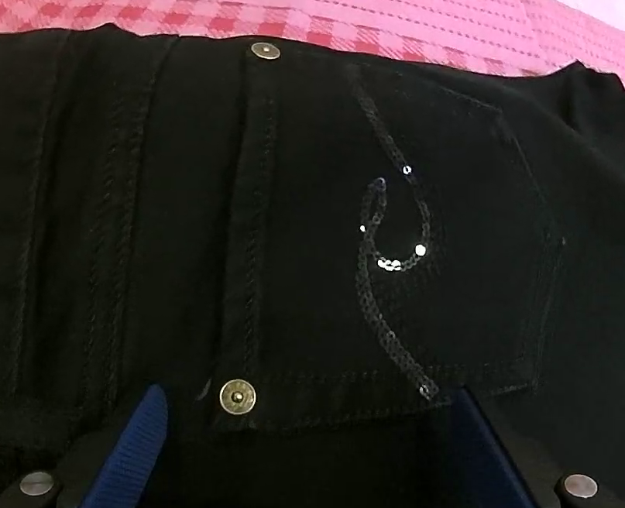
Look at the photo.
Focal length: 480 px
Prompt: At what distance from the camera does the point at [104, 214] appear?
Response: It's about 12.4 cm away.

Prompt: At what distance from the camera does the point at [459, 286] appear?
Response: It's about 15.2 cm away.

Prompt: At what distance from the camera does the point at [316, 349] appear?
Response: It's about 13.2 cm away.

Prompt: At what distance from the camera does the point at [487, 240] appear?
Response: It's about 16.2 cm away.

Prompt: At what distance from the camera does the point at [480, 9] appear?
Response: It's about 28.2 cm away.

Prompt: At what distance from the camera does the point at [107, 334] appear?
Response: It's about 11.5 cm away.

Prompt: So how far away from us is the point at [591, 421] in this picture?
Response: 14.5 cm.

